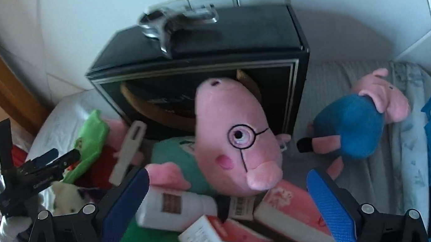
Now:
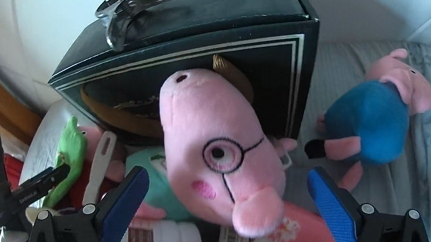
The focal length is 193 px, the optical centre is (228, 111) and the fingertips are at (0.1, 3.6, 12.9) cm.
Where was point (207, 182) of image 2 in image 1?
[228, 156]
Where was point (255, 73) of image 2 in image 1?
[264, 85]
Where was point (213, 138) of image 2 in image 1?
[236, 124]
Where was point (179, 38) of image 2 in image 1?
[214, 55]
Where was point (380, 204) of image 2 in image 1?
[359, 192]
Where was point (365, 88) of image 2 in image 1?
[346, 99]
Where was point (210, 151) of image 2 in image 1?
[233, 133]
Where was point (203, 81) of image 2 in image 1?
[231, 87]
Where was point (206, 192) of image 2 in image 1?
[226, 164]
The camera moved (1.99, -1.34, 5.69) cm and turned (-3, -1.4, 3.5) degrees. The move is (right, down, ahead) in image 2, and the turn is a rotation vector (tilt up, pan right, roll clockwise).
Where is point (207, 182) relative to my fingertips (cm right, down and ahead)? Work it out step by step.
Same point in image 1: (228, 156)
Lens distortion: small
With the camera's turn undone = (228, 156) rotated by (3, 1.4, -3.5) degrees = (235, 145)
Parallax in y = 145 − 182 = -37 px
Pixels from centre = 145 − 111 = 34 px
Depth = (focal length × move down − pixels from centre × move ahead) / parallax = (193 × (-1.34) − 34 × 5.69) / (-37) = (-258.62 − 193.46) / (-37) = -452.08 / (-37) = 12.2 cm
Right of the camera ≈ -1.4 cm
Down from the camera ≈ 4.7 cm
From the fingertips = (right, down, depth) − fingertips = (-1.4, 4.7, 12.2) − (0.1, 3.6, 12.9) = (-1.5, 1.1, -0.7) cm
Is that point where the fingertips would close? yes
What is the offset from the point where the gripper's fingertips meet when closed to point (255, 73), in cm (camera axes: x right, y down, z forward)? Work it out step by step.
Same point in image 1: (264, 85)
Lens distortion: small
With the camera's turn undone = (264, 85) rotated by (3, 1.4, -3.5) degrees = (267, 72)
Parallax in x = 267 − 255 = 12 px
Pixels from centre = 267 − 228 = 39 px
Depth = (focal length × move right − pixels from centre × move ahead) / parallax = (193 × 1.99 − 39 × 5.69) / 12 = (384.07 − 221.91) / 12 = 162.16 / 12 = 13.5 cm
Right of the camera = (x − centre x) × depth / focal length = (255 − 228) × 13.5 / 193 = 1.9 cm
Down from the camera = (y − centre y) × depth / focal length = (73 − 111) × 13.5 / 193 = -2.7 cm
From the fingertips = (right, down, depth) − fingertips = (1.9, -2.7, 13.5) − (0.1, 3.6, 12.9) = (1.8, -6.3, 0.6) cm
Is that point where the fingertips would close? no
